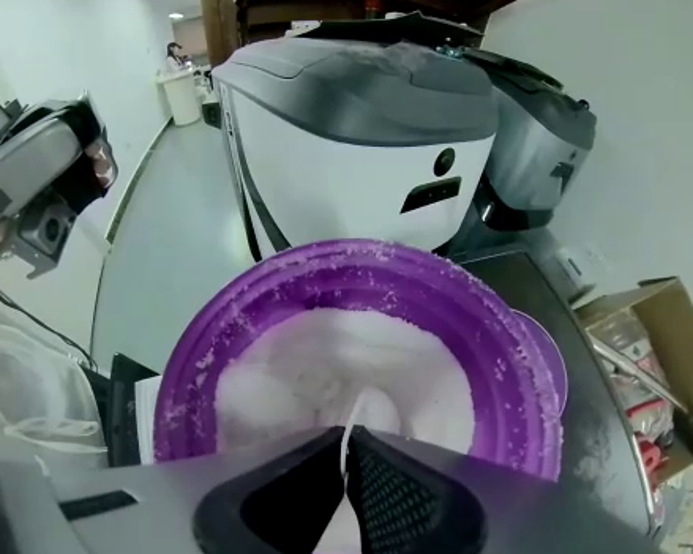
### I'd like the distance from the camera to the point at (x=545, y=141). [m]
0.566 m

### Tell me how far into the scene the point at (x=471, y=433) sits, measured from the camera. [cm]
12.4 cm

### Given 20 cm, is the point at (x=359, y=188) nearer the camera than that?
no

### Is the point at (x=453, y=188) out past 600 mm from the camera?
no

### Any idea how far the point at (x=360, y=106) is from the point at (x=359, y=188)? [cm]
12.0 cm

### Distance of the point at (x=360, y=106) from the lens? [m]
0.290 m

